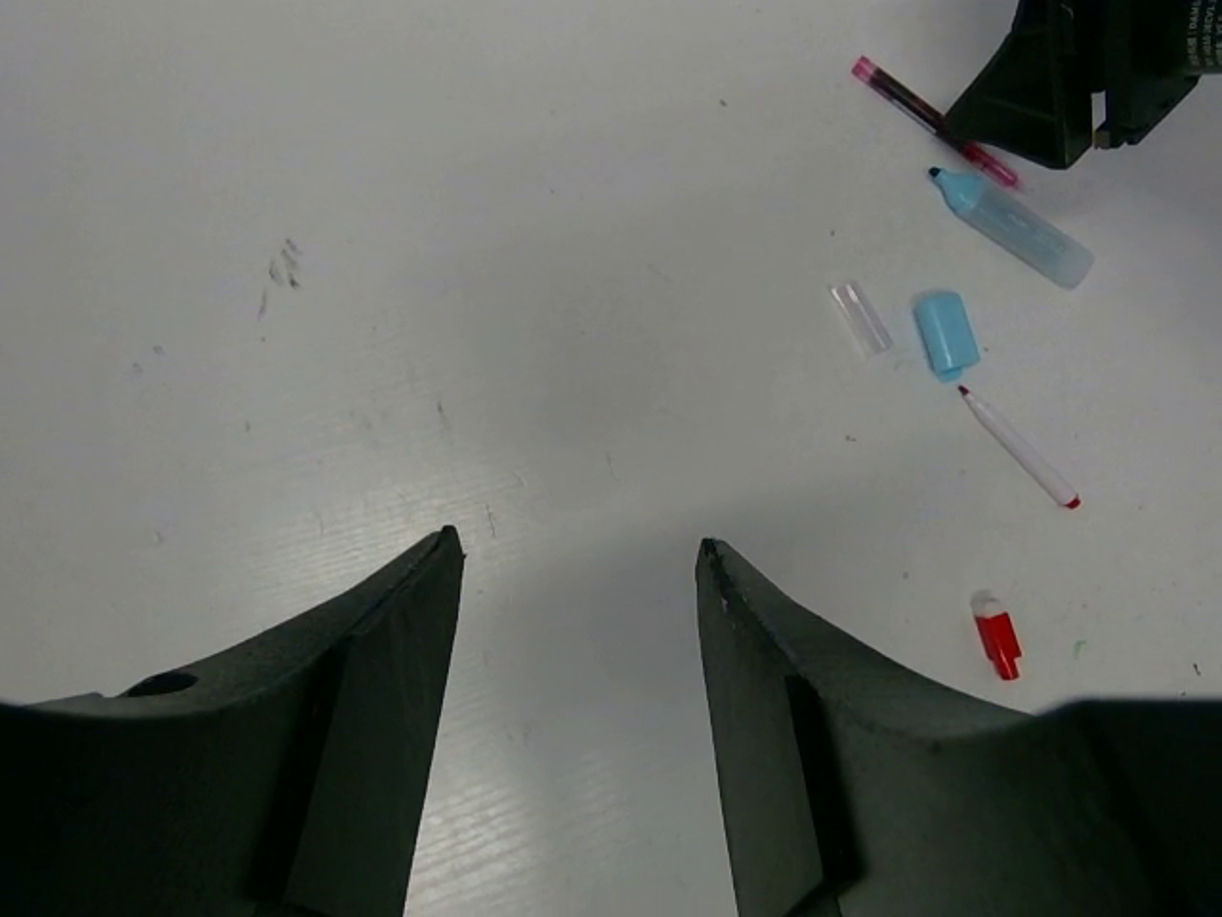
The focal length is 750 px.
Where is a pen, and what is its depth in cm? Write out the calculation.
Pixel: (1024, 453)
Opposite edges: (959, 388), (1078, 507)
Span in pixels = sqrt((1078 - 959)**2 + (507 - 388)**2) = 168 px
True span ~ 9.0 cm
Distance from the camera = focal length * true span / span in pixels = 750 * 9.0 / 168 = 40.2 cm
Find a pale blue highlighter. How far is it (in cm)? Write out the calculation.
Pixel: (978, 201)
Opposite edges: (931, 170), (1086, 275)
Span in pixels = sqrt((1086 - 931)**2 + (275 - 170)**2) = 187 px
True span ~ 10.4 cm
Distance from the camera = focal length * true span / span in pixels = 750 * 10.4 / 187 = 41.7 cm
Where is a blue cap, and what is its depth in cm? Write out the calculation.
Pixel: (940, 314)
Opposite edges: (934, 293), (960, 375)
Span in pixels = sqrt((960 - 934)**2 + (375 - 293)**2) = 86 px
True span ~ 4.5 cm
Distance from the camera = focal length * true span / span in pixels = 750 * 4.5 / 86 = 39.2 cm
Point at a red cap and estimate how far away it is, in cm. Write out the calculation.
Pixel: (999, 639)
Opposite edges: (992, 617), (1011, 679)
Span in pixels = sqrt((1011 - 992)**2 + (679 - 617)**2) = 65 px
True span ~ 3.3 cm
Distance from the camera = focal length * true span / span in pixels = 750 * 3.3 / 65 = 38.1 cm
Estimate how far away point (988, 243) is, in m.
0.412
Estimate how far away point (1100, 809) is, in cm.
3.3
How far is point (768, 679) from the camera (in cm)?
8.5
